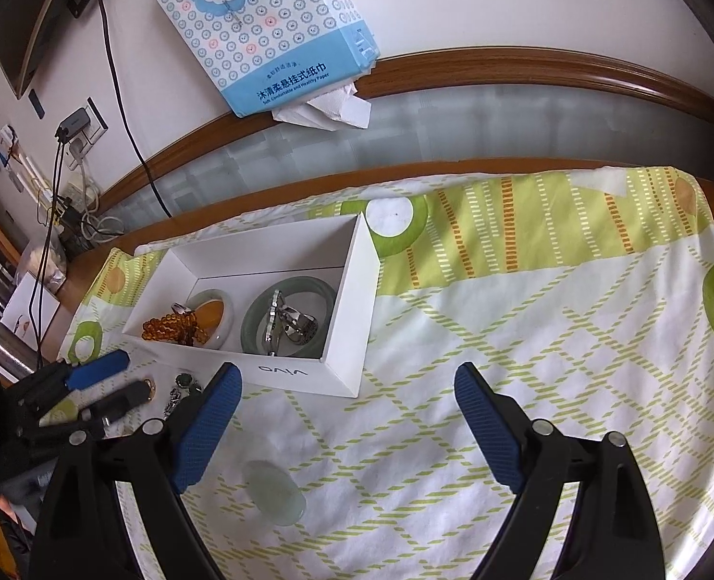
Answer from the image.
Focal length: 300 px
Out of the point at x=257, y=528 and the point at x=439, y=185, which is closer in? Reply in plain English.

Comparing the point at x=257, y=528 and the point at x=439, y=185, the smaller distance from the camera belongs to the point at x=257, y=528.

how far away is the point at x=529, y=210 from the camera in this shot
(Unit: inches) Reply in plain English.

From where the picture was taken, the point at x=529, y=210 is about 6.7 inches away.

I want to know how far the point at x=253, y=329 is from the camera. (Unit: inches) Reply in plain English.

From the lens, the point at x=253, y=329 is about 7.6 inches away.

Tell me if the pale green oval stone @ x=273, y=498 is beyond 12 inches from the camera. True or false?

false

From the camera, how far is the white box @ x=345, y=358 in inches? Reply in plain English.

The estimated depth of the white box @ x=345, y=358 from the camera is 5.4 inches.

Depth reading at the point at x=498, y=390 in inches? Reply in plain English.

Seen from the camera, the point at x=498, y=390 lies at a depth of 5.0 inches.

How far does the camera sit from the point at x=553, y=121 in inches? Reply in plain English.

The point at x=553, y=121 has a depth from the camera of 10.1 inches.

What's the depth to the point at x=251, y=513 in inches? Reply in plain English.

Relative to the camera, the point at x=251, y=513 sits at a depth of 4.7 inches.

